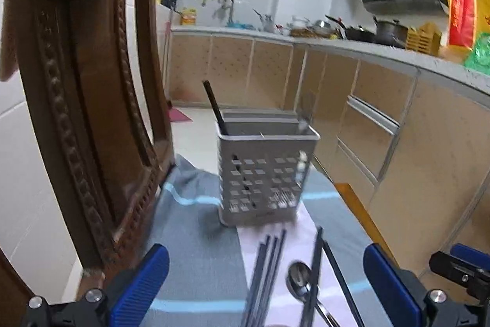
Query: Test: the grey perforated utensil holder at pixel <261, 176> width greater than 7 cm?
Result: yes
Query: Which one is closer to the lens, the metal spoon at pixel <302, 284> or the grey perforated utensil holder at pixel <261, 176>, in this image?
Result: the metal spoon
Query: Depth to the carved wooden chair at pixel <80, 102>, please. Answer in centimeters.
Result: 15.1 cm
